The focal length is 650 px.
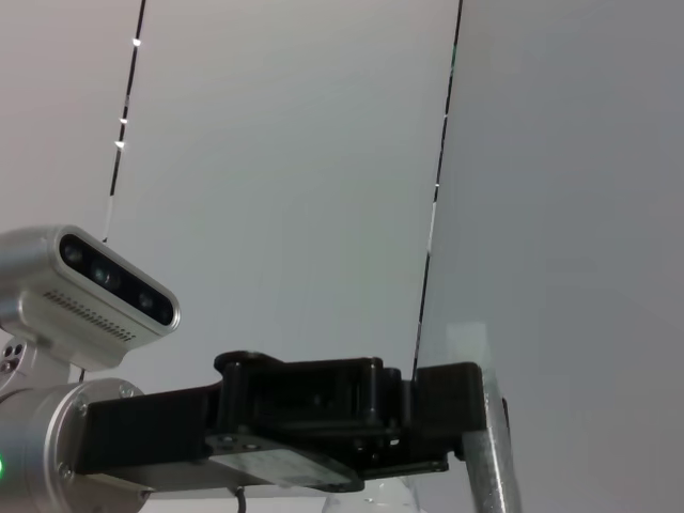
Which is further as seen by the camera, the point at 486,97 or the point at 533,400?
the point at 486,97

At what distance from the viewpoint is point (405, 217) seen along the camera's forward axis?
852 mm

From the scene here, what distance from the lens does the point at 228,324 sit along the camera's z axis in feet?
2.509

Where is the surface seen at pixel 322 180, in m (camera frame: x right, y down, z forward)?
(-0.034, -0.098, 0.809)

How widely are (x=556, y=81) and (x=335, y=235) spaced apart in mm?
311

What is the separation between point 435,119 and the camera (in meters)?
0.869

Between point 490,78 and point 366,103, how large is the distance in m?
0.156

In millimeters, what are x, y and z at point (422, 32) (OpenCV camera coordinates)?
(97, -299, 863)

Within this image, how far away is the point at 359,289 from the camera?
828 millimetres

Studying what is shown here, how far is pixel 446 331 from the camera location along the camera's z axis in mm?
811

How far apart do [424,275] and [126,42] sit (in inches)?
17.95

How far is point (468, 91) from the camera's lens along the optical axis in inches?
33.04

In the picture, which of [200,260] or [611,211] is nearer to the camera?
[611,211]

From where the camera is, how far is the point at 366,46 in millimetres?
831

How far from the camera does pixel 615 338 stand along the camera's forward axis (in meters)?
0.591

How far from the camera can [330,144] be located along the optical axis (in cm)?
81.3

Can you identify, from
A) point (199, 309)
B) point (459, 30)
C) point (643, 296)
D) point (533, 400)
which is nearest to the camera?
point (643, 296)

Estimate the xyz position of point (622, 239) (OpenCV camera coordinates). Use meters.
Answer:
(0.251, -0.017, 0.599)

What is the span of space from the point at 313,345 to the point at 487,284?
226 mm

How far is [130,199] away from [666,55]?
55.7cm

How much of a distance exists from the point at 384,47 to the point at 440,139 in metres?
0.141

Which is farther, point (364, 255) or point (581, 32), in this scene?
point (364, 255)

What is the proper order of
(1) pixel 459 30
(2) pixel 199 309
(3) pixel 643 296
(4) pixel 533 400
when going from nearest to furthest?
(3) pixel 643 296 → (4) pixel 533 400 → (2) pixel 199 309 → (1) pixel 459 30
